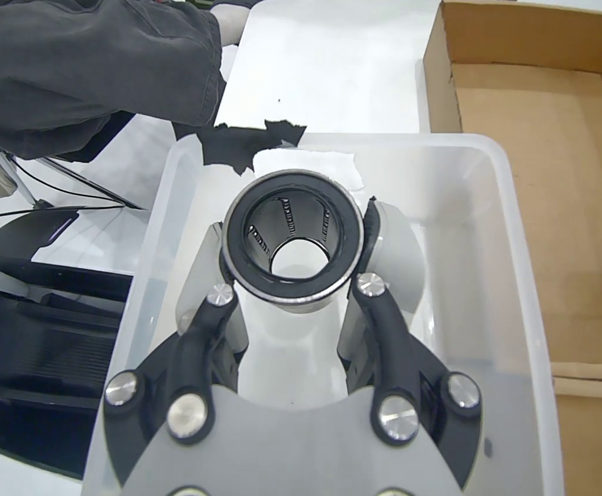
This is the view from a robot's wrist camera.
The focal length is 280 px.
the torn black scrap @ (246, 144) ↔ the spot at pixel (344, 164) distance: 2.5 inches.
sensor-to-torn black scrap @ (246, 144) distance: 6.6 inches.
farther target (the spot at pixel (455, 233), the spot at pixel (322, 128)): The spot at pixel (322, 128).
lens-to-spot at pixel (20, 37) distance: 8.5 inches.
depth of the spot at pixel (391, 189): 7.9 inches.
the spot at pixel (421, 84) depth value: 11.4 inches.
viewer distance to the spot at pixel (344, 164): 6.9 inches.
